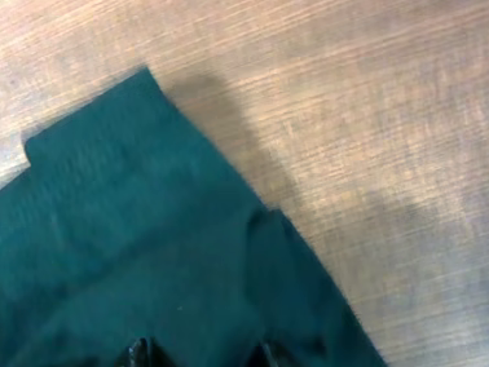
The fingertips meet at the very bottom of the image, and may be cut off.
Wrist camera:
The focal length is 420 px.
Report the distance the cloth near (x=127, y=246) lies ahead of the fingertips along the gripper's heading. Use a full sentence.
Answer: The remaining forward travel before the fingers are even with the cloth near (x=127, y=246) is 6.5 cm.
Check: the cloth near (x=127, y=246) lies to the left of the end effector? (Y/N)
Answer: Y.
